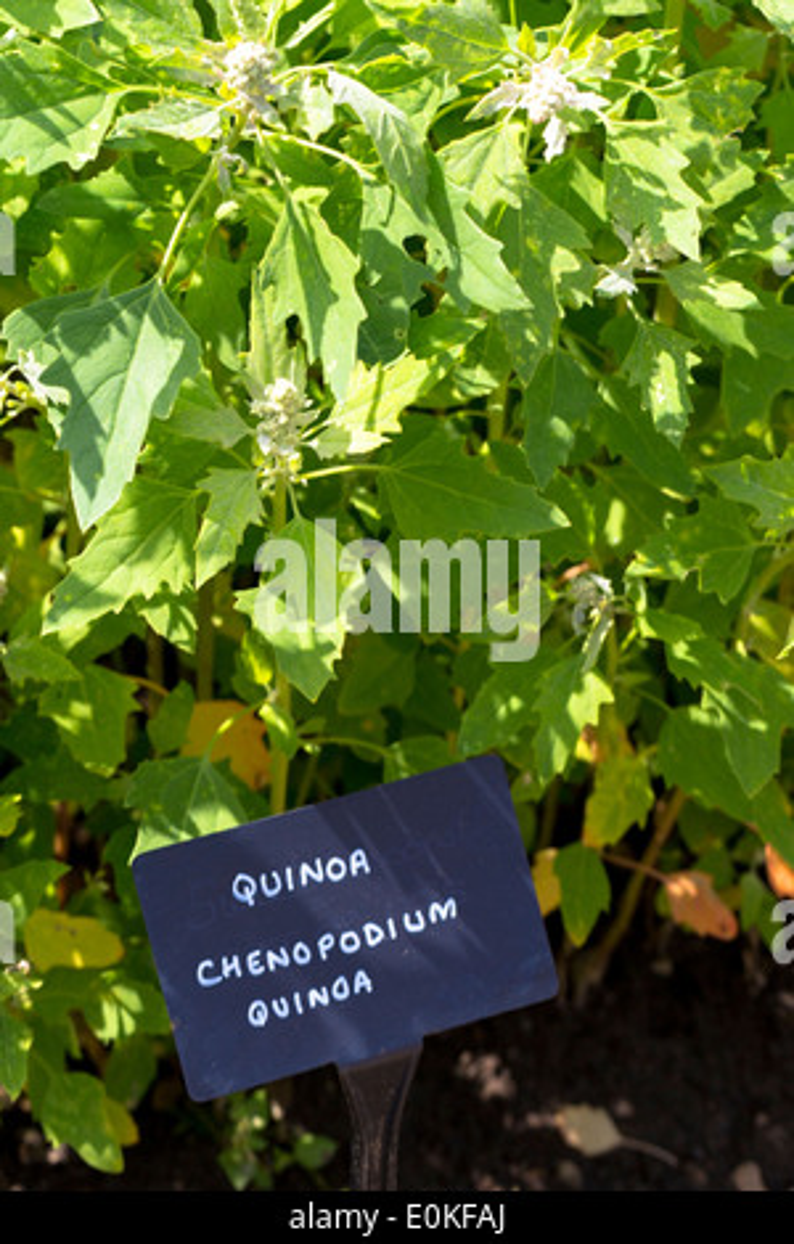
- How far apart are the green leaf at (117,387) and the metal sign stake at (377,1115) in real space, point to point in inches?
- Around 11.7 inches
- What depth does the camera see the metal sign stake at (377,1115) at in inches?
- Around 33.5 inches
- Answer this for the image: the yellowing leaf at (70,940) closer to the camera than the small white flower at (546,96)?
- No
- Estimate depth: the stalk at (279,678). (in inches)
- Around 34.4 inches
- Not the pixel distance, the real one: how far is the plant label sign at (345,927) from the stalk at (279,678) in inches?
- Around 4.1 inches
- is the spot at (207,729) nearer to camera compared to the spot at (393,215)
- No
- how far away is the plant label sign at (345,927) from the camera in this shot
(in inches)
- Around 32.7 inches
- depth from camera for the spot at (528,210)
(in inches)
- Around 31.5 inches
